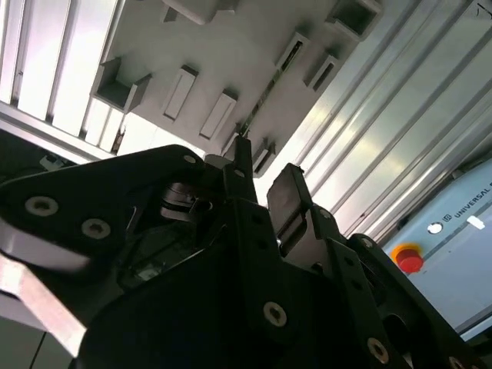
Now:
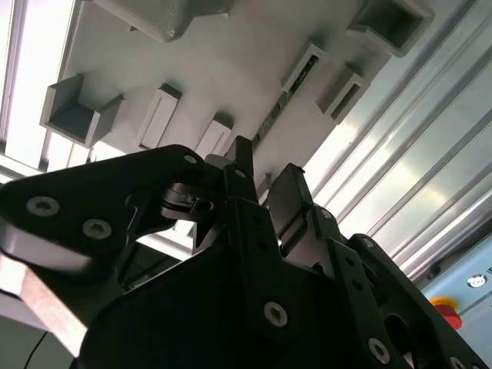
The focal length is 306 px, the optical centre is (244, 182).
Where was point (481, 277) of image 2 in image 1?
[438, 224]
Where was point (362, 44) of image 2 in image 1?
[336, 33]
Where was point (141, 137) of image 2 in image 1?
[164, 108]
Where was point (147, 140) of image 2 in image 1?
[169, 110]
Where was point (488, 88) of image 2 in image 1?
[435, 68]
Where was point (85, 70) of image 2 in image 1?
[123, 54]
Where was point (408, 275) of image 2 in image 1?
[383, 230]
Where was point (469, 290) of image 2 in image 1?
[429, 237]
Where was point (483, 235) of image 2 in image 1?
[440, 191]
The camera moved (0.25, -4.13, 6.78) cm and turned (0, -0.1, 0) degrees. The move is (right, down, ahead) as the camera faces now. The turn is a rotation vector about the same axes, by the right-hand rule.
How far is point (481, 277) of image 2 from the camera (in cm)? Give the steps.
Match in image 1: (438, 224)
Lens distortion: small
Corrected for the turn = (438, 224) rotated by (0, 0.1, 0) degrees = (439, 224)
Disparity in y = 224 - 277 = -53 px
Pixels from centre = 224 - 182 = 42 px
Depth = (focal length · move down - pixels from centre · move ahead) / disparity = (306 · (-4.13) - 42 · 6.78) / (-53) = (-1263.78 - 284.76) / (-53) = -1548.54 / (-53) = 29.2 cm
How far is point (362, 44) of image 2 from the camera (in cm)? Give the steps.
Match in image 1: (336, 33)
Lens distortion: small
Corrected for the turn = (336, 33) rotated by (0, 0.1, 0) degrees = (337, 33)
Disparity in x = 337 - 362 = -25 px
Pixels from centre = 337 - 244 = 93 px
Depth = (focal length · move right - pixels from centre · move ahead) / disparity = (306 · 0.25 - 93 · 6.78) / (-25) = (76.5 - 630.54) / (-25) = -554.04 / (-25) = 22.2 cm
